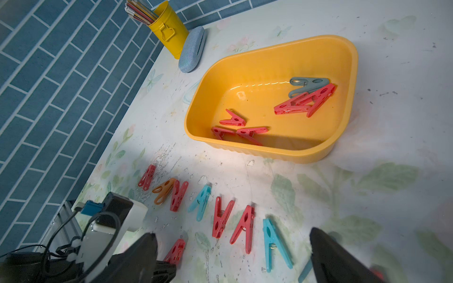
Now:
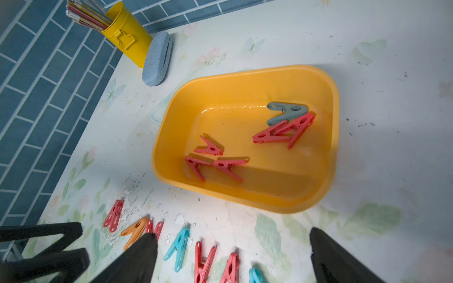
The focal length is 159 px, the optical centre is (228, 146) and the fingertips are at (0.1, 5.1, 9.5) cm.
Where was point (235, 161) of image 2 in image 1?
[256, 129]
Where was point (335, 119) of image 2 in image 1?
[351, 81]
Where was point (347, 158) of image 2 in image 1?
[367, 124]
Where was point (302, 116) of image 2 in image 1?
[323, 87]
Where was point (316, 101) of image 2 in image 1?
[338, 73]
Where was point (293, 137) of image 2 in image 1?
[313, 106]
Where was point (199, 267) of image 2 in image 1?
[218, 216]
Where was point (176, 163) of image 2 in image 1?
[204, 132]
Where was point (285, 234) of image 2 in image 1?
[299, 191]
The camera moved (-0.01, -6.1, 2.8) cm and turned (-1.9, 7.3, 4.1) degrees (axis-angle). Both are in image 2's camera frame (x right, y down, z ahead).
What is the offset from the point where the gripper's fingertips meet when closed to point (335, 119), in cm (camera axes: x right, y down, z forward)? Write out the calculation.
Match in image 1: (351, 81)
Lens distortion: small
With the camera's turn undone = (351, 81) rotated by (1.9, -7.3, -4.1) degrees = (318, 73)
Parallax in y = 73 - 119 = -46 px
Pixels from centre = 73 - 146 = -73 px
Depth = (focal length * move down - pixels from centre * move ahead) / parallax = (159 * (-6.1) - (-73) * 2.8) / (-46) = (-969.9 - (-204.4)) / (-46) = -765.5 / (-46) = 16.6 cm
Right of the camera = (x - centre x) * depth / focal length = (335 - 228) * 16.6 / 159 = 11.2 cm
Down from the camera = (y - centre y) * depth / focal length = (119 - 146) * 16.6 / 159 = -2.8 cm
From the fingertips = (right, down, depth) - fingertips = (11.2, -2.8, 16.6) - (0.1, 5.1, 9.5) = (11.1, -7.9, 7.1) cm
If I closed now, would that point be between the fingertips? no
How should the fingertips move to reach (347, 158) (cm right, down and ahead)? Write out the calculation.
Match in image 1: (367, 124)
Lens distortion: small
With the camera's turn undone = (367, 124) rotated by (1.9, -7.3, -4.1) degrees = (333, 113)
Parallax in y = 113 - 158 = -45 px
Pixels from centre = 113 - 146 = -33 px
Depth = (focal length * move down - pixels from centre * move ahead) / parallax = (159 * (-6.1) - (-33) * 2.8) / (-45) = (-969.9 - (-92.4)) / (-45) = -877.5 / (-45) = 19.5 cm
Right of the camera = (x - centre x) * depth / focal length = (347 - 228) * 19.5 / 159 = 14.6 cm
Down from the camera = (y - centre y) * depth / focal length = (158 - 146) * 19.5 / 159 = 1.5 cm
From the fingertips = (right, down, depth) - fingertips = (14.6, 1.5, 19.5) - (0.1, 5.1, 9.5) = (14.5, -3.6, 10.0) cm
If I closed now, would that point be between the fingertips? no
